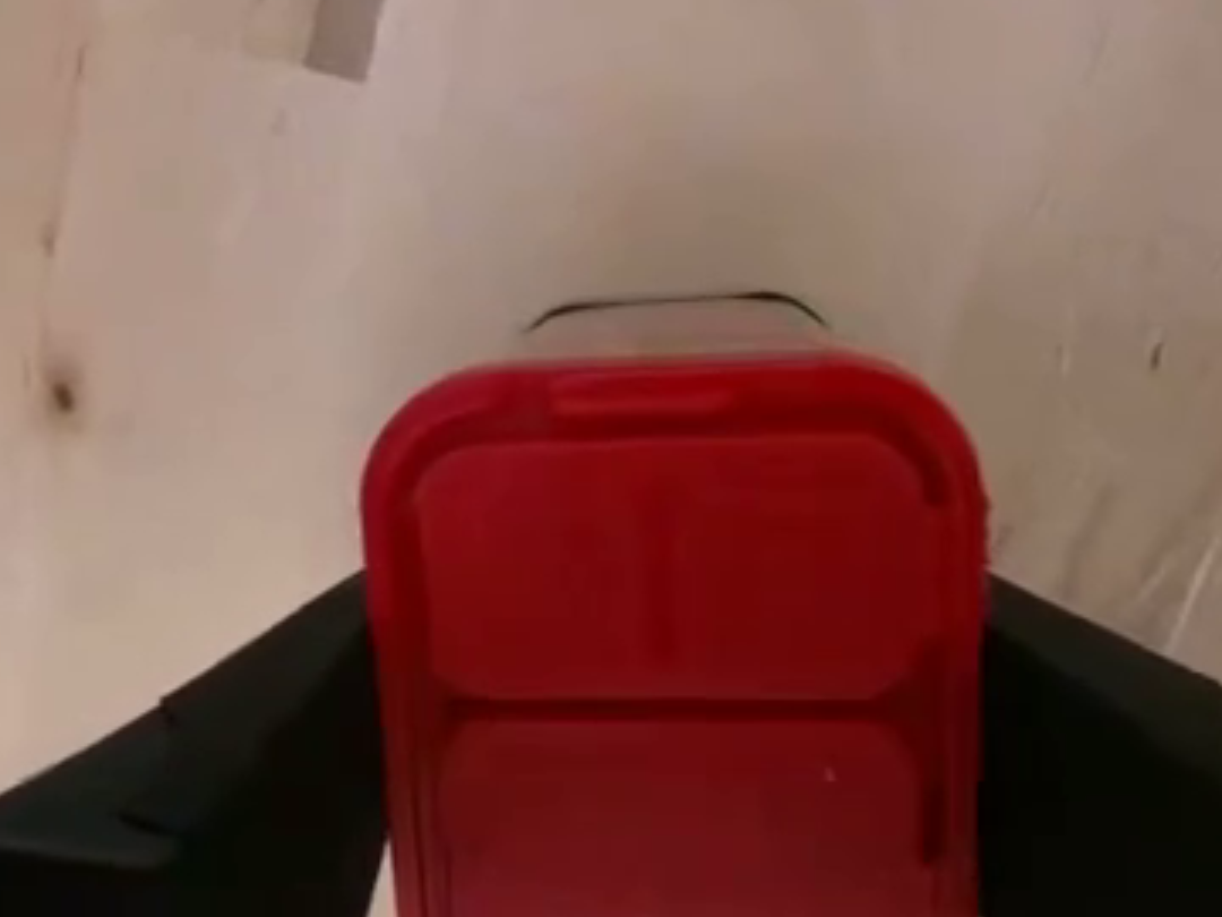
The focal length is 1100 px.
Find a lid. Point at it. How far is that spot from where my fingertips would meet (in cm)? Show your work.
Where the fingertips would meet: pixel (653, 618), depth: about 11.0 cm
Lid: pixel (673, 534), depth: about 8.1 cm
Forward = object depth - fingertip depth = 8.1 - 11.0 = -2.9 cm
Right of the fingertips: about -0.1 cm
Down from the fingertips: about -1.1 cm
Straight-line distance = sqrt(forward^2 + right^2 + down^2) = sqrt((-2.9)^2 + (-0.1)^2 + (-1.1)^2) = 3.1 cm
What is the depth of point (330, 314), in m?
0.17
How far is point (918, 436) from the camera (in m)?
0.08
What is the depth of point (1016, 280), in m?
0.15
